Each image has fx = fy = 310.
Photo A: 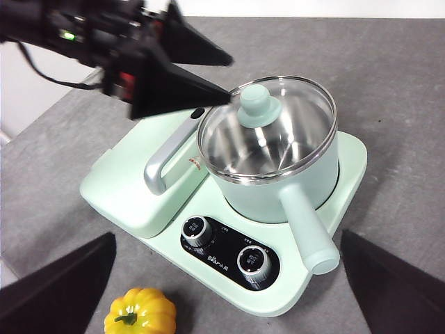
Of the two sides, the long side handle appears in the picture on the right.
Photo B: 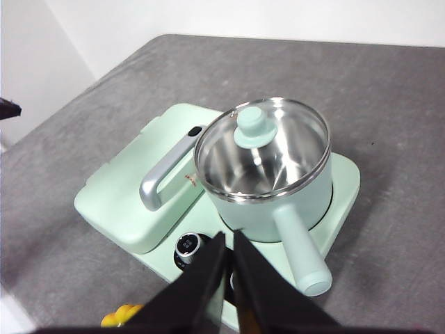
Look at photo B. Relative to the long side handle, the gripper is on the right.
